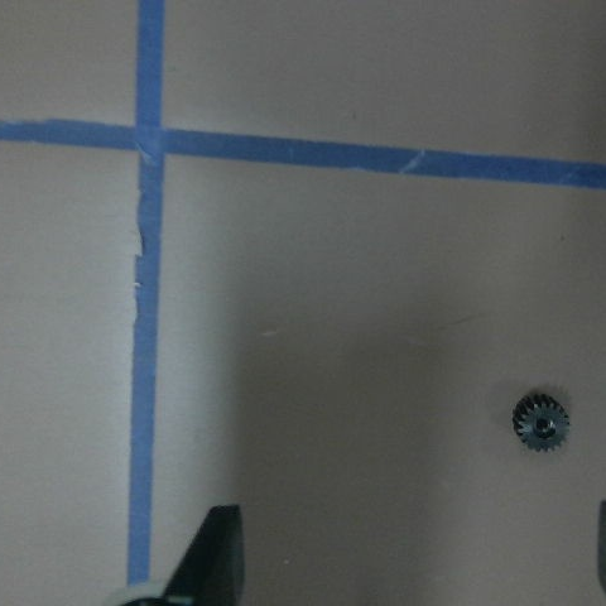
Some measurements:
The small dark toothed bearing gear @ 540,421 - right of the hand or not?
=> Yep
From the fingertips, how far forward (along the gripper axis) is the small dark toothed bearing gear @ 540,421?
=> 3 inches
